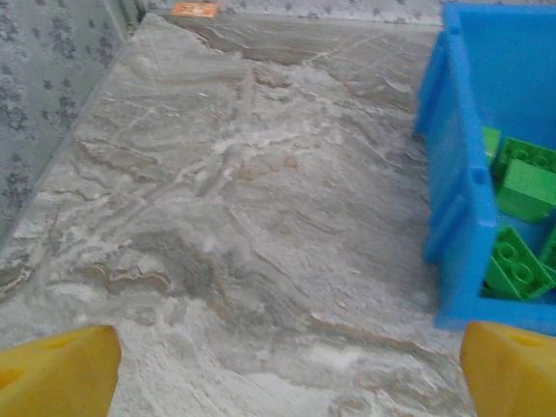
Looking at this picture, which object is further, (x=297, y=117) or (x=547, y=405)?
(x=297, y=117)

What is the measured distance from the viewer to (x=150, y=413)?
0.861ft

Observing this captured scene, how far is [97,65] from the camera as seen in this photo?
1.666 ft

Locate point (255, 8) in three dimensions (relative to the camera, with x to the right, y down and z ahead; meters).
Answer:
(-0.031, -0.273, 0.509)

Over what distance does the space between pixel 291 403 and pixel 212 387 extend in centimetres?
5.7

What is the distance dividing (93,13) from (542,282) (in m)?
0.57

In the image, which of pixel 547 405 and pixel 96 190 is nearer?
pixel 547 405

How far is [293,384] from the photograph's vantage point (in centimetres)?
26.6

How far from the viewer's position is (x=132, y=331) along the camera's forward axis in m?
0.29

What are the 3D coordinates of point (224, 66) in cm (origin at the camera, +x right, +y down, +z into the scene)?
(-6.3, -16.8, 44.3)

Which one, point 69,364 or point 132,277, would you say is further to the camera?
point 132,277

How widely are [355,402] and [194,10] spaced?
19.70 inches

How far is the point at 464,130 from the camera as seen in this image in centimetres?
22.8

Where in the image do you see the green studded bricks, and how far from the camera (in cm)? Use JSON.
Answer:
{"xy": [533, 179], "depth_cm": 29.7}

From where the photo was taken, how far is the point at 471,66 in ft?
1.08

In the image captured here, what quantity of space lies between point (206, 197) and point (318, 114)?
0.481 ft

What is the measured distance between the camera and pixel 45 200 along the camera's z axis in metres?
0.36

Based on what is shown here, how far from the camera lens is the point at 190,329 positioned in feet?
0.95
